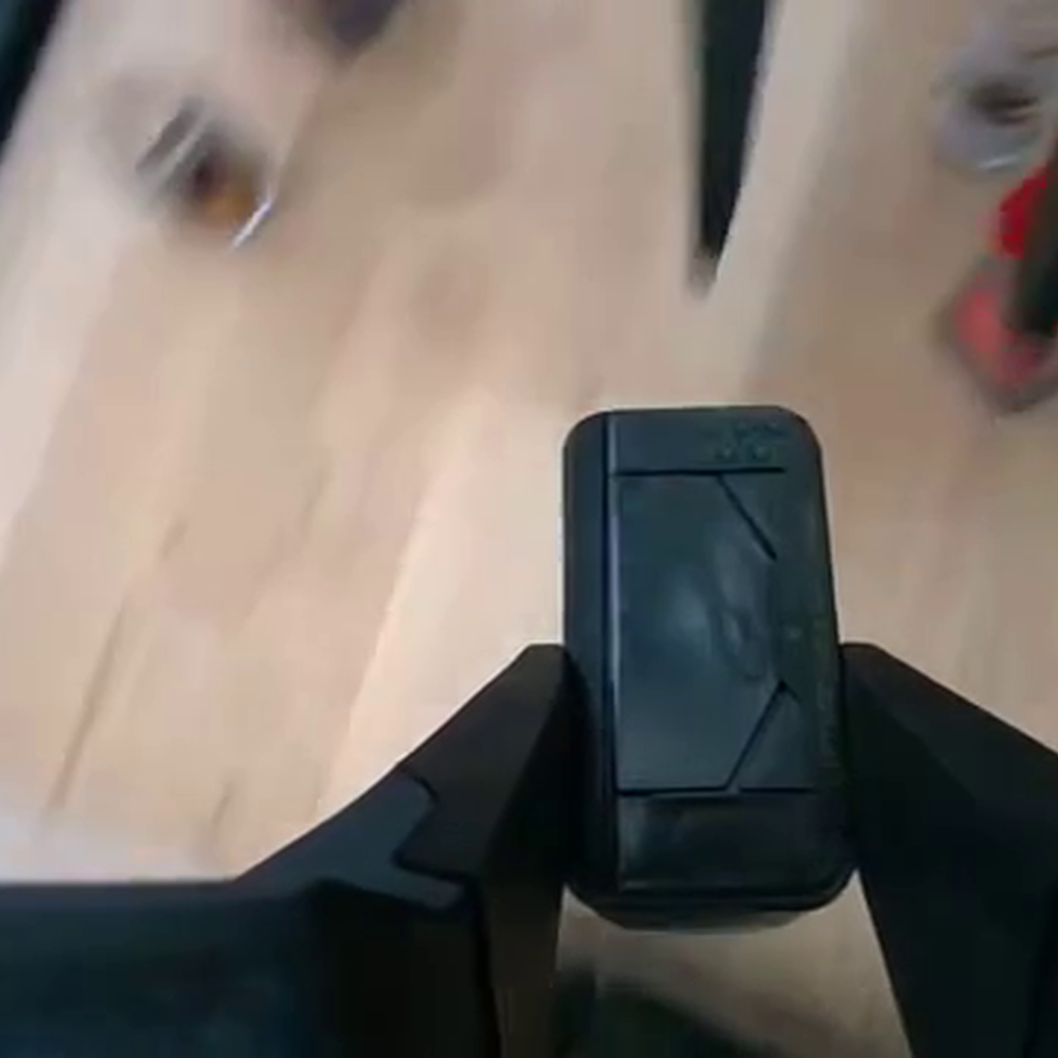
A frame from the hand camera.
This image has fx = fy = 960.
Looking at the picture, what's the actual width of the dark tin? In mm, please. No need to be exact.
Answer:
about 27 mm
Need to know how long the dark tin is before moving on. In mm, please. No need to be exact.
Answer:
about 55 mm
